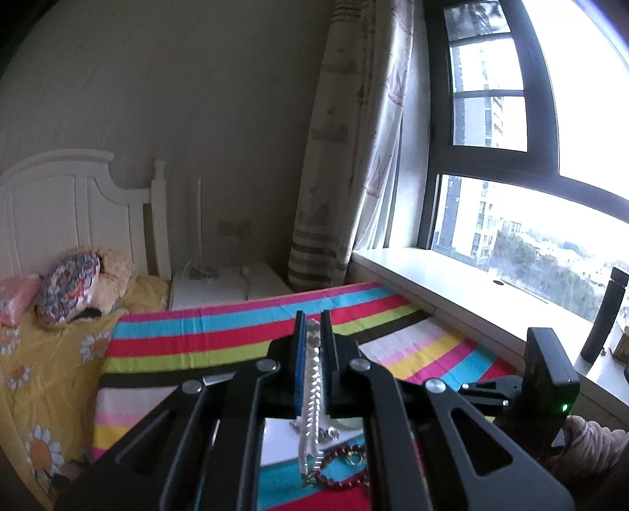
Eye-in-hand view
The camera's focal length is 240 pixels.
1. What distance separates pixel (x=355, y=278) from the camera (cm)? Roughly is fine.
I'd say 94 cm.
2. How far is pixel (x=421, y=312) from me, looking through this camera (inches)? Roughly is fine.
Somewhere near 26 in.
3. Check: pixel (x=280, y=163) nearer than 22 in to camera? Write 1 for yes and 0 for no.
0
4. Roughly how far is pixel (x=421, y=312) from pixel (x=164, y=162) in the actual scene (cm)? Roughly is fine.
I'd say 120 cm.
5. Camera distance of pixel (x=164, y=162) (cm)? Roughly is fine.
90 cm or so.
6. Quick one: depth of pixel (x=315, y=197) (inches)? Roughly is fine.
Depth: 41 in.
